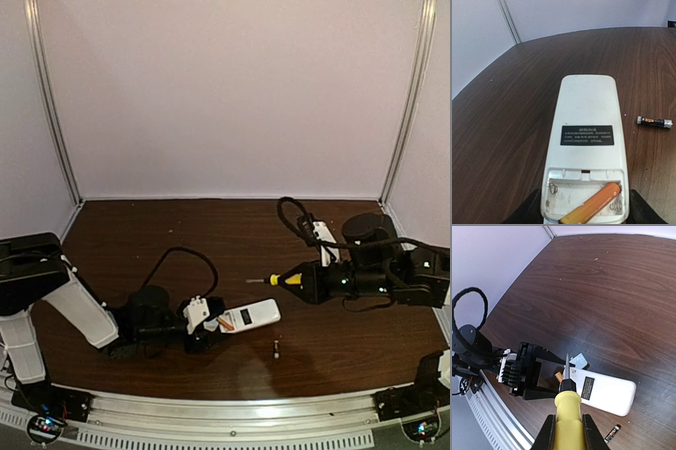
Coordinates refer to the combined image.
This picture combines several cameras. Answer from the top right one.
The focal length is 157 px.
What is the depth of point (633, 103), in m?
0.21
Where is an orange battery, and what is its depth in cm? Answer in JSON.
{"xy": [590, 206], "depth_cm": 7.7}
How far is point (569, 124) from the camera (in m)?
0.12
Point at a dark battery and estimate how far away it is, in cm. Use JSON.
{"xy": [654, 122], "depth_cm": 17.0}
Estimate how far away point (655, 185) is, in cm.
12.8
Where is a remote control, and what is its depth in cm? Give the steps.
Location: (587, 140)
Endpoints: (548, 148), (625, 149)
Size in pixels = √((625 - 548)² + (149 - 148)²) = 77 px
Physical size ≈ 5.2 cm
Distance from the camera = focal length · physical size / size in pixels = 157 · 5.2 / 77 = 10.6 cm
